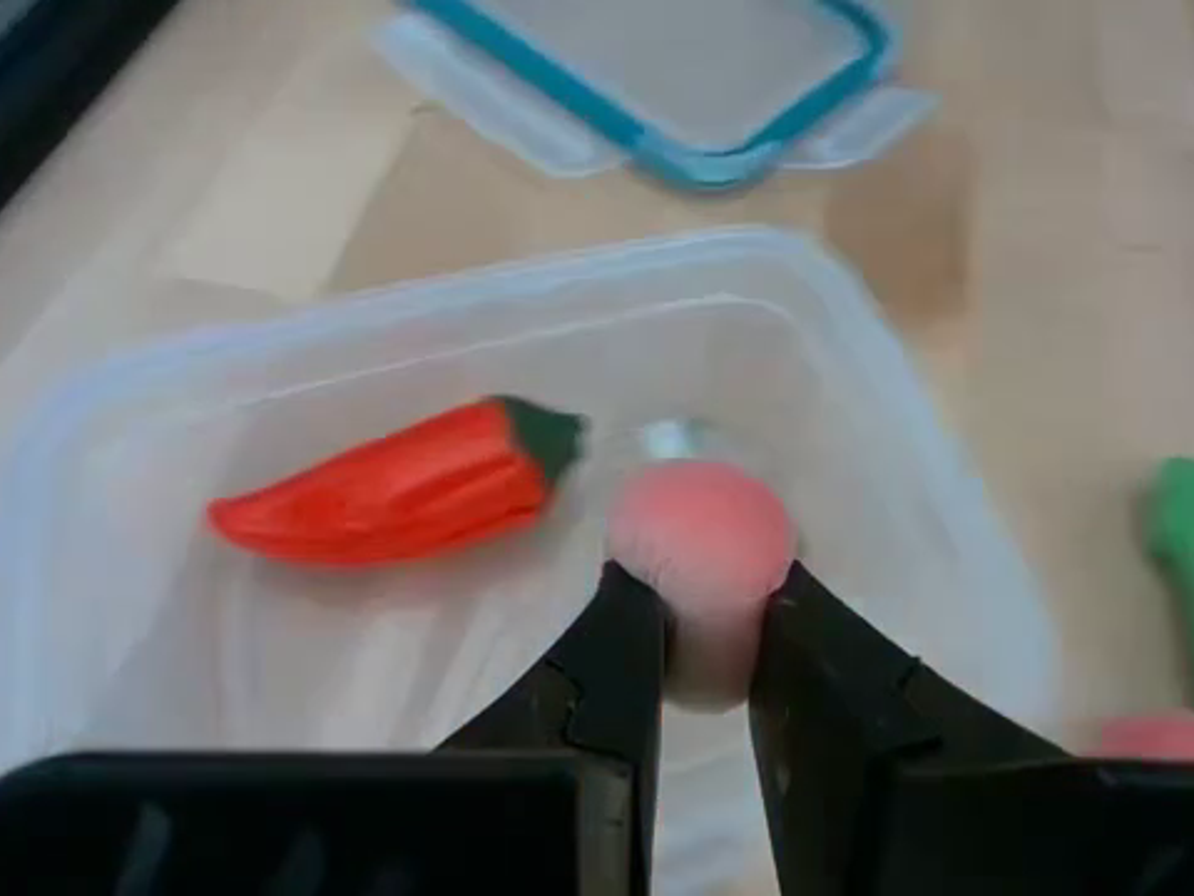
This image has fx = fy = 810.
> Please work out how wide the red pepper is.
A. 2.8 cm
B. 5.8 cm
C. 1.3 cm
A
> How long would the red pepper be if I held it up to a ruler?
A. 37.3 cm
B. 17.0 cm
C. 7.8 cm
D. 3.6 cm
C
